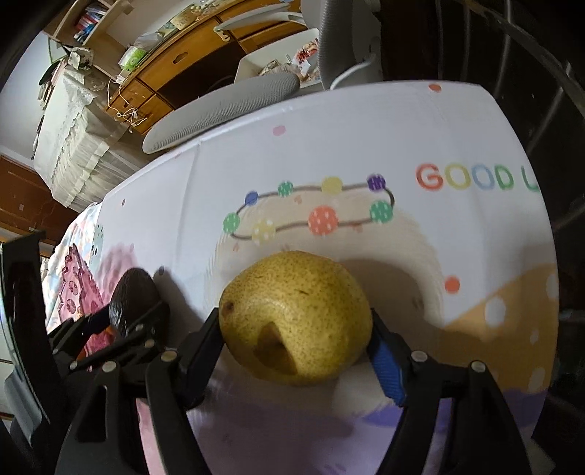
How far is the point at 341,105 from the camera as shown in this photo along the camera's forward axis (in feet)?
0.532

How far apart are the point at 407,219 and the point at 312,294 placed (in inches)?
3.28

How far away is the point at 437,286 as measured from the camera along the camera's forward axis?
0.361 feet

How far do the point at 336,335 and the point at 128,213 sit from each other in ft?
1.093

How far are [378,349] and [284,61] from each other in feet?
2.308

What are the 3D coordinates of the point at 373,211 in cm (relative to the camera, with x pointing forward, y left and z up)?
(13.4, -5.0, 2.6)

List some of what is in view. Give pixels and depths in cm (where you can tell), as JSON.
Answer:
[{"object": "avocado", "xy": [130, 303], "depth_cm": 14.8}, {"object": "yellow pear", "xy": [296, 322], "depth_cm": 8.2}, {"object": "metal railing", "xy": [553, 71]}]

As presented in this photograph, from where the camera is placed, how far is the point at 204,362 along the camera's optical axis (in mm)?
83

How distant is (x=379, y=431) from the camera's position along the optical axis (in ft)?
0.328

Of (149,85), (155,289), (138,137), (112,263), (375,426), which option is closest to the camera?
(375,426)

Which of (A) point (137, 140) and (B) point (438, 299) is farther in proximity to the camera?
(A) point (137, 140)

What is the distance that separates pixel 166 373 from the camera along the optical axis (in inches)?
2.52

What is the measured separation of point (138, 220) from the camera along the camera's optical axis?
24.5 cm

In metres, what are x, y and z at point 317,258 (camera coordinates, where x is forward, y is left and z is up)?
(0.098, -0.010, -0.003)

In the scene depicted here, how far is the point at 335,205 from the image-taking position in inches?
5.70

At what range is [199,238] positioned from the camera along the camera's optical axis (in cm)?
18.6

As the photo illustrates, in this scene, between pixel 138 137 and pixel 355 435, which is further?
pixel 138 137

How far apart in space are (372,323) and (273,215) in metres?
0.103
